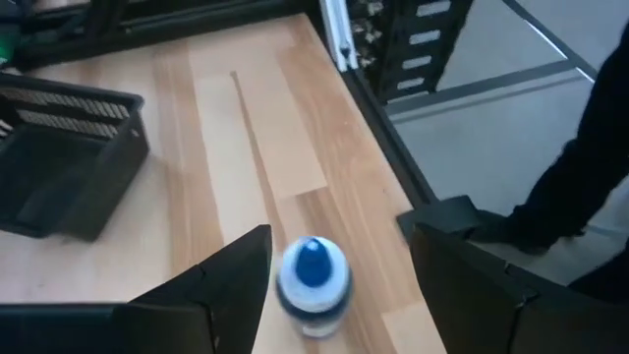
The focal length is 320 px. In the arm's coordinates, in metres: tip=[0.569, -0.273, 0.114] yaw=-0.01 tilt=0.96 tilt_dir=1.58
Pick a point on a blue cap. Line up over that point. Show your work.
Blue cap: at (314, 277)
Where the gripper would land: (344, 255)
Gap right in the picture ~ -0.012 m
Gap up in the picture ~ -0.010 m
Picture right, in the arm's axes = (cos(yaw), sin(yaw)) = (cos(-0.01), sin(-0.01)) = (1.000, -0.010)
Picture up, in the arm's axes = (-sin(yaw), cos(yaw)) = (0.010, 1.000)
Move = gap right * picture right + gap up * picture up = -0.012 * (1.000, -0.010) + (-0.010) * (0.010, 1.000) = (-0.012, -0.010) m
Target = tip + move = (0.569, -0.273) + (-0.012, -0.010) = (0.557, -0.283) m
Distance to move = sqrt((-0.012)**2 + (-0.010)**2) = 0.016 m
Lined up before the move (within 0.02 m)? 0.016 < 0.02, so yes
